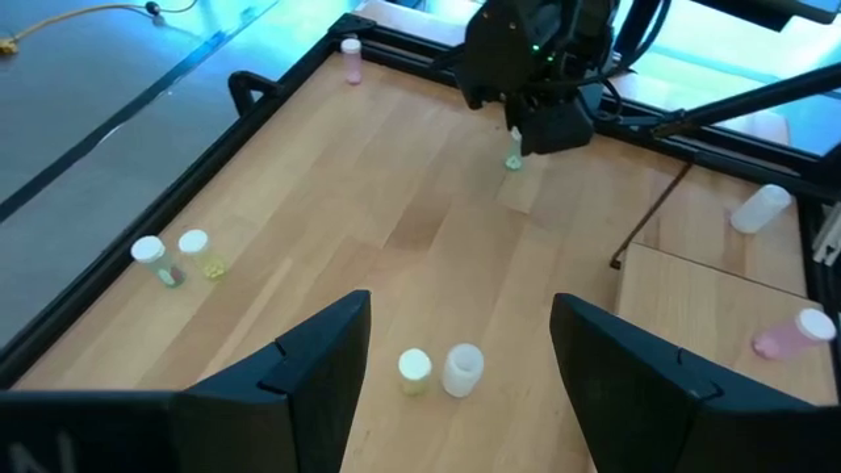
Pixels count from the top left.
Input: What is the distance that the fingertips are from the pink bottle near (x=807, y=330) in cm?
Output: 39.4 centimetres
